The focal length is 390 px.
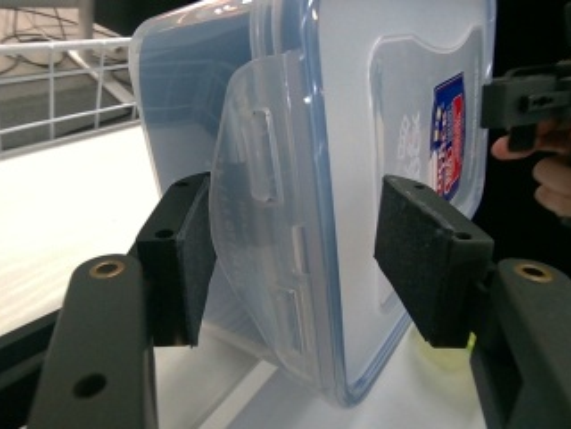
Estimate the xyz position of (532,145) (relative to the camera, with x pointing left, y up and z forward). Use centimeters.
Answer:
(-15.7, 4.4, 25.1)

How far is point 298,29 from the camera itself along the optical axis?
8.9 cm

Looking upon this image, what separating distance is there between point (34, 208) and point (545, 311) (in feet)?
1.453

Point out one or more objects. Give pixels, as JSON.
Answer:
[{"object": "lid latch", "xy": [264, 260]}]

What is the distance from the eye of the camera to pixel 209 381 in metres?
0.324

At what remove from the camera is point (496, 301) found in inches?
2.73

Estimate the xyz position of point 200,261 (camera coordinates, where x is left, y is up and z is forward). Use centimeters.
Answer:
(2.1, -1.1, 9.3)

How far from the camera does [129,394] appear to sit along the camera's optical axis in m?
0.048

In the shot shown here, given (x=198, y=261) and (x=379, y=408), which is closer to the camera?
(x=198, y=261)

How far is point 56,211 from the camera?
393 mm

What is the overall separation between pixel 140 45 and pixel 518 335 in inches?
5.36

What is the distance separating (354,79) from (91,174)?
0.417 m

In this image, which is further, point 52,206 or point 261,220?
point 52,206

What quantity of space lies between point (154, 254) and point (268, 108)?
0.154ft

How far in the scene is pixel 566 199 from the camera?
0.257 meters

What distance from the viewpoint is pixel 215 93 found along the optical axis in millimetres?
115

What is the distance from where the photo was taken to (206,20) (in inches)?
4.22

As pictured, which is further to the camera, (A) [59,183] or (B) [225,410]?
(A) [59,183]
